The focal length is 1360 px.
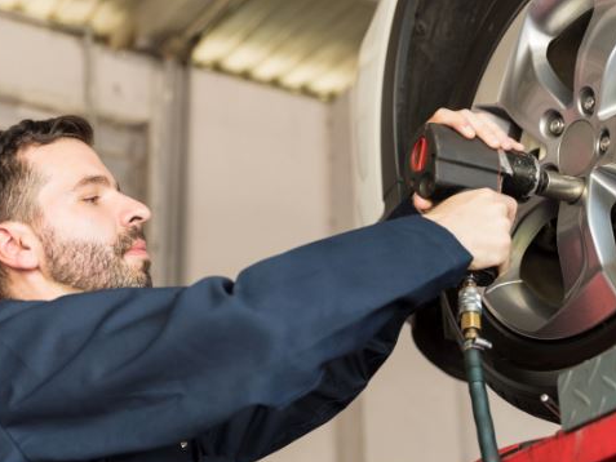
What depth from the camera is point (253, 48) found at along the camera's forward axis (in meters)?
5.95

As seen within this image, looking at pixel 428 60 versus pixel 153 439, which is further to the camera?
pixel 428 60

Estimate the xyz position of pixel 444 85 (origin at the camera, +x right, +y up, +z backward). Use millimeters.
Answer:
(214, 227, -2115)

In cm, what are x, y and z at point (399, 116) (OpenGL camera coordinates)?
(14, 17, -206)

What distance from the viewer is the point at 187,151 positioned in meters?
5.58

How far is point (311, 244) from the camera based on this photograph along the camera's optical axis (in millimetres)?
1536

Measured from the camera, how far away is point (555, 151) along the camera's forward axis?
1.73 m

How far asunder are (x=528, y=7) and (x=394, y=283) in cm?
57

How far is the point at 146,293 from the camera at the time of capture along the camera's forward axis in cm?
152

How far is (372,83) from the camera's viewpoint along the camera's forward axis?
213cm

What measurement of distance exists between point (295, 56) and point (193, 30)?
606mm

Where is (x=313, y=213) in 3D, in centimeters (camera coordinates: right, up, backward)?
(2, 7, -575)

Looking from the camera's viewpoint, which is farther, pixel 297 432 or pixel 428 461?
pixel 428 461

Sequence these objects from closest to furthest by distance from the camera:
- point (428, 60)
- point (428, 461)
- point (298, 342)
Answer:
point (298, 342), point (428, 60), point (428, 461)

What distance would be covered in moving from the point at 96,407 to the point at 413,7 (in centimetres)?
88

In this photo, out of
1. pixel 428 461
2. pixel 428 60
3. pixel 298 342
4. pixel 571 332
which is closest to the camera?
pixel 298 342

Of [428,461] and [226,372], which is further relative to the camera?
[428,461]

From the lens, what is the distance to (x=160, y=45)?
5.75 meters

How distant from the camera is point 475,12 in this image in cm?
212

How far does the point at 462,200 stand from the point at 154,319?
0.37 metres

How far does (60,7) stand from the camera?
18.6ft

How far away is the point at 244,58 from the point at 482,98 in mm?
4196

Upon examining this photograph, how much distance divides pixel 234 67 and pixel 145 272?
166 inches
